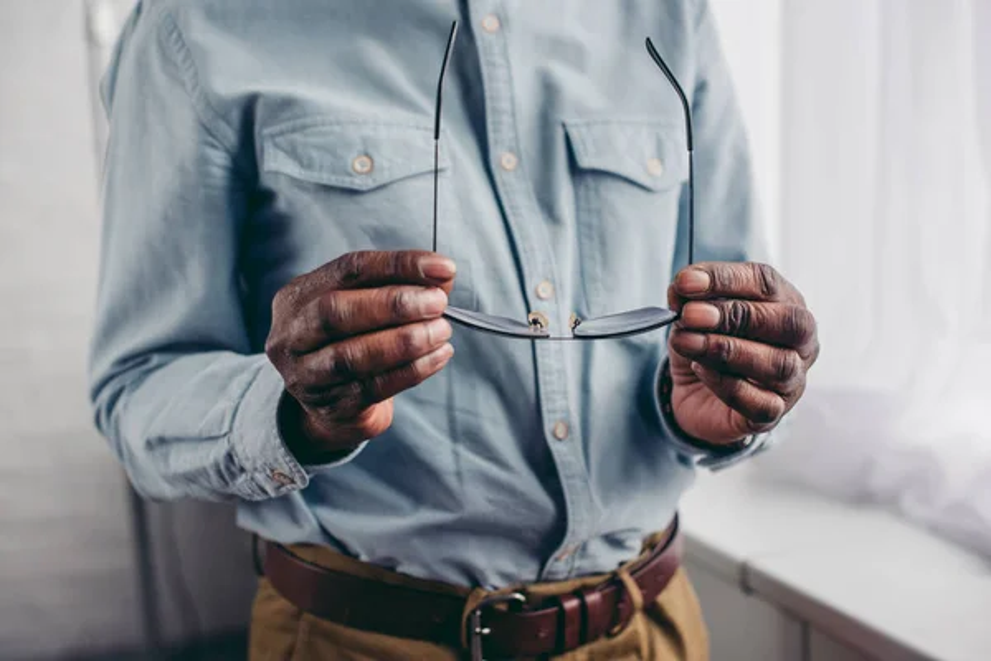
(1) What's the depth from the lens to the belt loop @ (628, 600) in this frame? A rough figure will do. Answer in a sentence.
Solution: The belt loop @ (628, 600) lies at roughly 0.96 m from the camera.
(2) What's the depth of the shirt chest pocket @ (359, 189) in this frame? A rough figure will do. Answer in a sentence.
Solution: The shirt chest pocket @ (359, 189) lies at roughly 0.90 m from the camera.
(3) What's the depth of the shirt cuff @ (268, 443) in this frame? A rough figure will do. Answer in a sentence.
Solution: The shirt cuff @ (268, 443) lies at roughly 0.81 m from the camera.
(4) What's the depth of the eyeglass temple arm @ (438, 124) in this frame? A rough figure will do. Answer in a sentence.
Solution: The eyeglass temple arm @ (438, 124) lies at roughly 0.80 m from the camera.
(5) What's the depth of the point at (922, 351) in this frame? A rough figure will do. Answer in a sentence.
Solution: The point at (922, 351) lies at roughly 1.21 m from the camera.
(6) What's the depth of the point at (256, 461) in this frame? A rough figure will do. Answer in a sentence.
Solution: The point at (256, 461) lies at roughly 0.82 m from the camera.
